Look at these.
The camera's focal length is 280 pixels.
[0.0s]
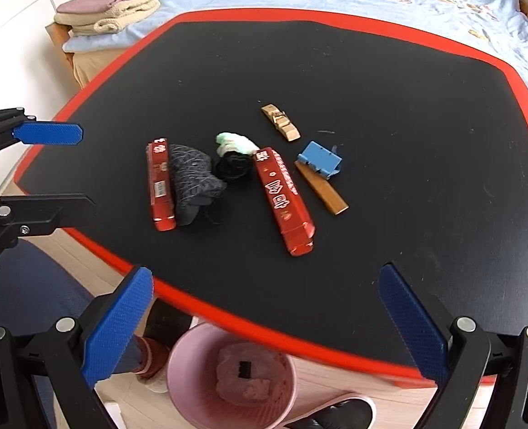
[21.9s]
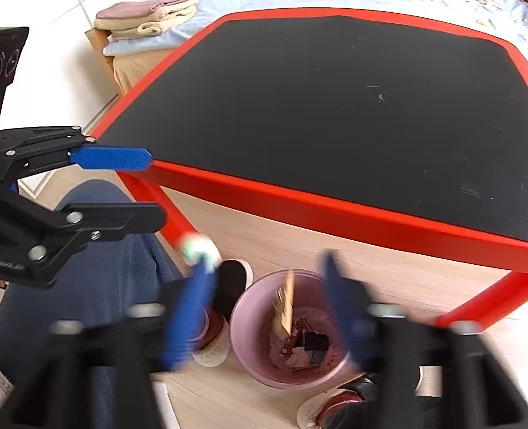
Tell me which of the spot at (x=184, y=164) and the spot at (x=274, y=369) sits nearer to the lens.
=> The spot at (x=184, y=164).
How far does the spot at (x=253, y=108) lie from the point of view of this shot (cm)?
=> 32 centimeters.
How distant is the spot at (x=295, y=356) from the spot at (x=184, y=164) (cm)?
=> 48 centimeters.
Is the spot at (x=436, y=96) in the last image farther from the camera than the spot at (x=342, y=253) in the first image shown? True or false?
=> True.
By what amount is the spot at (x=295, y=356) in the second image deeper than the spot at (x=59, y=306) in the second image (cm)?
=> 36 centimeters.
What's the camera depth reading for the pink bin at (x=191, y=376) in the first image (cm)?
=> 45 centimeters.
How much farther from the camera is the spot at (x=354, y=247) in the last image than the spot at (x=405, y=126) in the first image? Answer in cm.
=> 44 centimeters.
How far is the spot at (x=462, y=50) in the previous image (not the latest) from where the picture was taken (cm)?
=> 32 centimeters.
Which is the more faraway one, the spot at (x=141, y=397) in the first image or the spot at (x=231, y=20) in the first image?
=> The spot at (x=141, y=397) in the first image.
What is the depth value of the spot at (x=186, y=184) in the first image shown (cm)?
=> 19 centimeters.
